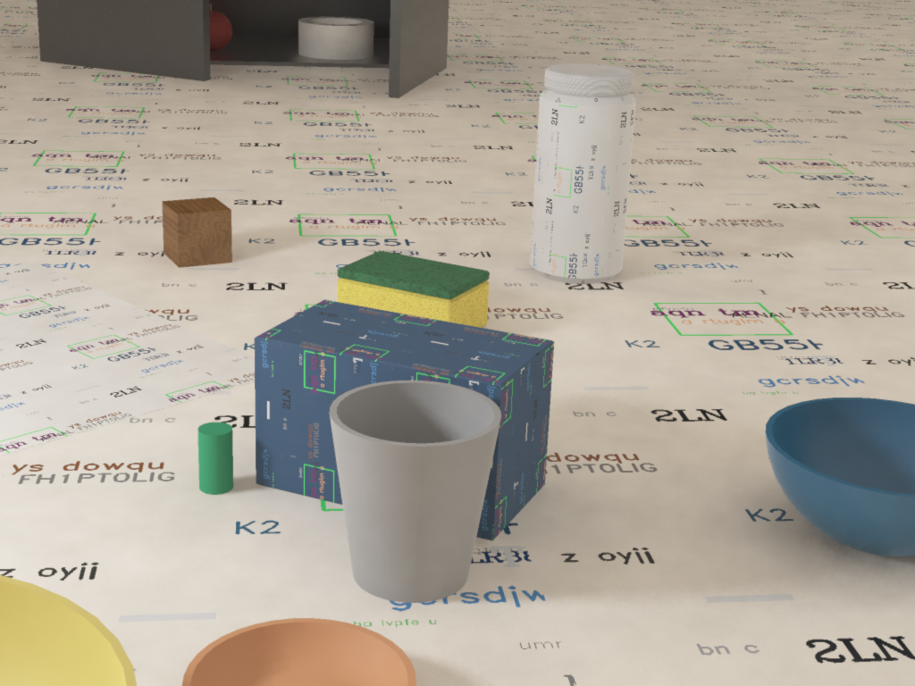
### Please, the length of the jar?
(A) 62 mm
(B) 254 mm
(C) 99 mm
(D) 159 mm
(D)

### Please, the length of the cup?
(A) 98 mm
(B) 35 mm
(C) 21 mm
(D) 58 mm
(A)

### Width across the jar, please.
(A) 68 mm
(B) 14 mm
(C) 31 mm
(A)

